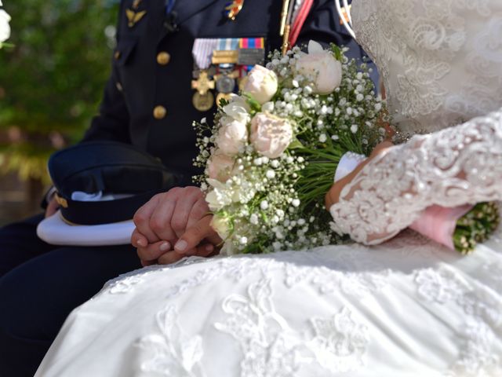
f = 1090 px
Q: Depth reading at the surface at (321, 80) in m? Number only.
A: 1.33
Q: Check whether the distance from the camera to the pink ribbon on bouquet located at (428, 217) exceeds 0.95 m. Write 1 for yes and 0 for no.
A: 1
Q: I need to know: is the bouquet of flowers located at (285, 148) over 2 m from the camera? Write 1 for yes and 0 for no.
A: 0
Q: What distance is there between the bouquet of flowers located at (285, 148) and the pink ribbon on bouquet located at (428, 217) in m? Number only.
A: 0.19
